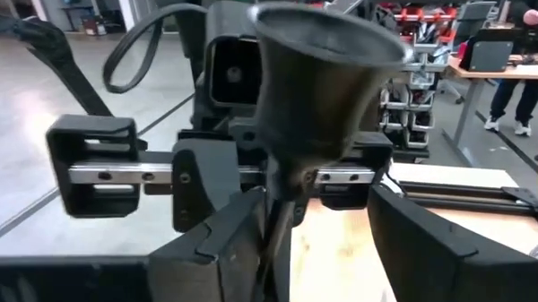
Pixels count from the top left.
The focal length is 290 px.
**Estimate the distance between the fingertips and the black candle stick holder seen at 317,83. (Unit: mm) Leave out the unit.**
52

